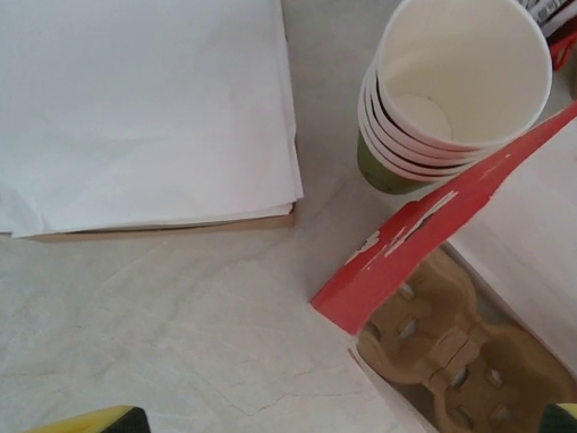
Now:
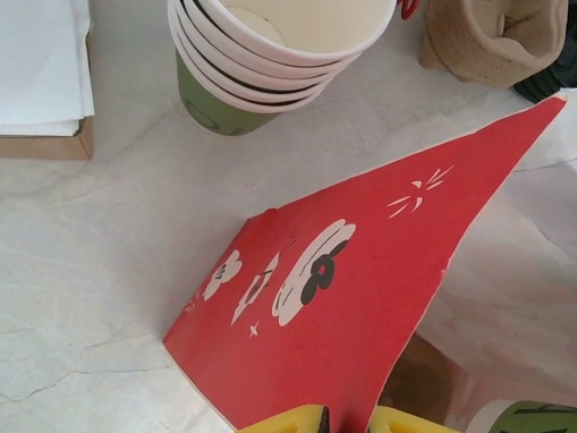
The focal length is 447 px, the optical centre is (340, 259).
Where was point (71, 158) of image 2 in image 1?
[281, 226]
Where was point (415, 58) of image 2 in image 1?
[567, 96]
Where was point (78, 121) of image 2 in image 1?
[292, 203]
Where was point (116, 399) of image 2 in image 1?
[318, 418]
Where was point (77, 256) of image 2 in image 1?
[287, 302]
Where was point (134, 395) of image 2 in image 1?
[332, 415]
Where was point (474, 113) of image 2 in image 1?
out of view
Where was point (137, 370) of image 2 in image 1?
[333, 394]
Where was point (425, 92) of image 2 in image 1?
out of view
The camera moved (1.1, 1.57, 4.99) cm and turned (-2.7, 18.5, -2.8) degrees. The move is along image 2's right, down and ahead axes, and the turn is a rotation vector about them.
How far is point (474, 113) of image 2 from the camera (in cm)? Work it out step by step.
Same point in image 1: out of view, so can't triangulate
Depth by eye ≈ 42.6 cm
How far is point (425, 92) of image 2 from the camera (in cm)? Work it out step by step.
Same point in image 1: out of view, so can't triangulate
Depth by eye ≈ 40.3 cm
